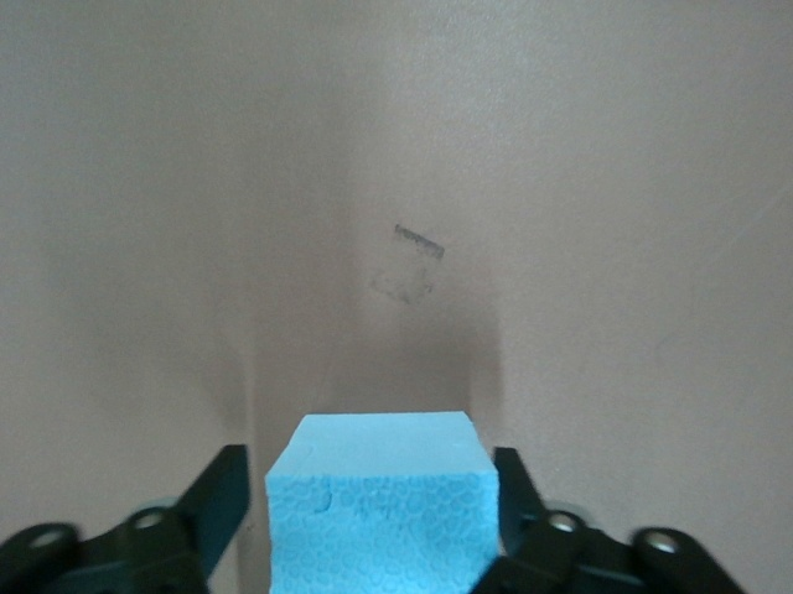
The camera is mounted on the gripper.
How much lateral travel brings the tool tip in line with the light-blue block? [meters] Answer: right by 0.007 m
